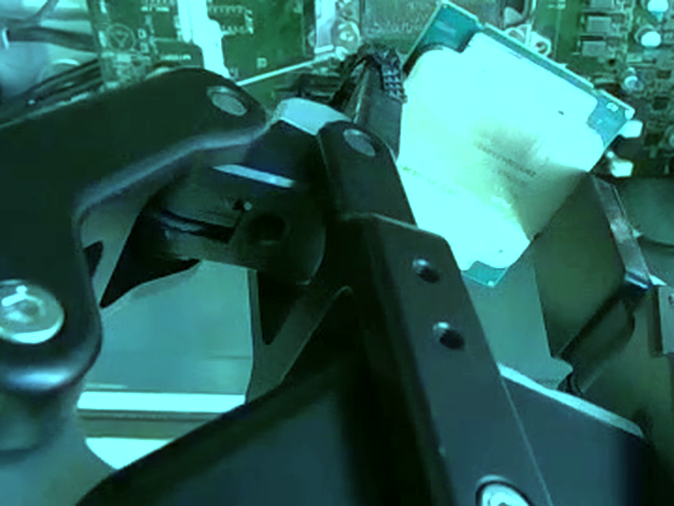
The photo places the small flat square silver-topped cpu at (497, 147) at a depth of 150 millimetres.
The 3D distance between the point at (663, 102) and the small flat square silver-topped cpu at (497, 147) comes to 205 millimetres.
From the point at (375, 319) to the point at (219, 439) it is 22 millimetres.
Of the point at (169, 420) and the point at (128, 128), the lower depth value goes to the point at (128, 128).
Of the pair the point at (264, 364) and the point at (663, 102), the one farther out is the point at (663, 102).
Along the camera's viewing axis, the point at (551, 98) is 144 millimetres out.
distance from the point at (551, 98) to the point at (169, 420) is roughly 155 millimetres
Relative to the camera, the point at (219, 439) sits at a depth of 70 millimetres.
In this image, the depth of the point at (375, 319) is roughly 83 millimetres.
